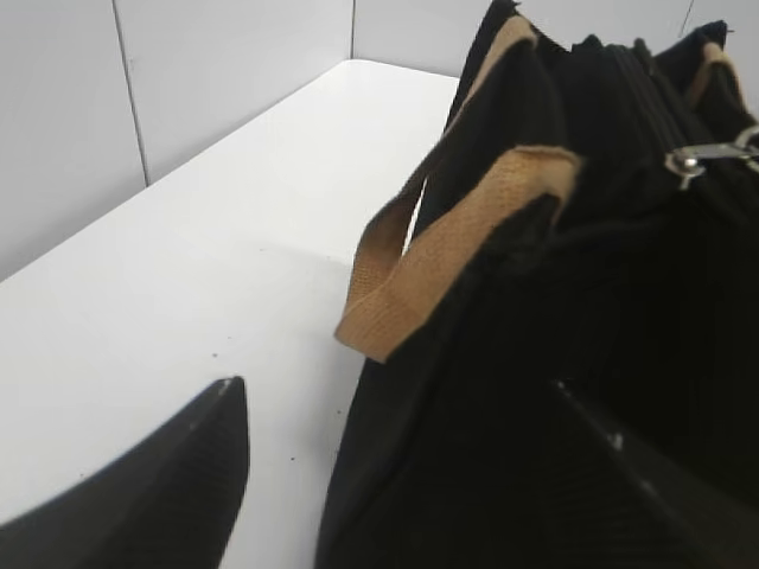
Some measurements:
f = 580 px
What is the Euclidean distance from the gripper fingertips to the bag seen at (552,415)? [centimetres] Tell me briefly. -> The gap from the gripper tips to the bag seen at (552,415) is around 3.2 centimetres.
